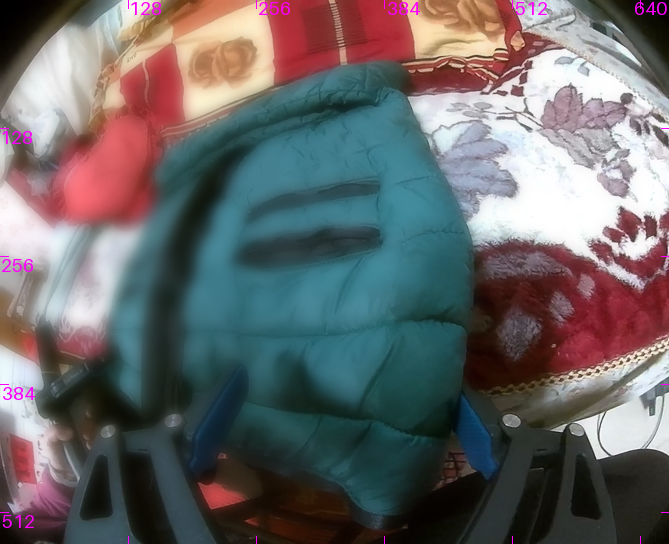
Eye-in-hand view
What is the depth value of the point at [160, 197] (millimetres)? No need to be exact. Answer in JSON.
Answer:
{"result_mm": 359}
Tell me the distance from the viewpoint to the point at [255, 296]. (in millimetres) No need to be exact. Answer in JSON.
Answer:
{"result_mm": 160}
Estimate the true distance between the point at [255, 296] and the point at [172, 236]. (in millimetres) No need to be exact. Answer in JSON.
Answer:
{"result_mm": 155}
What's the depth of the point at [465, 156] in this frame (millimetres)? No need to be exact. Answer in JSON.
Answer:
{"result_mm": 177}
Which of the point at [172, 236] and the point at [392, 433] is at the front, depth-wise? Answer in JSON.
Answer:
{"result": "point at [392, 433]"}
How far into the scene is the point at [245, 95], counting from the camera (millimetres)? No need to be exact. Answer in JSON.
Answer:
{"result_mm": 398}
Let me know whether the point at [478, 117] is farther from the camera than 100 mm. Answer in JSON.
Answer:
{"result": true}
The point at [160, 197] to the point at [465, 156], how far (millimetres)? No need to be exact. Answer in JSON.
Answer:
{"result_mm": 464}
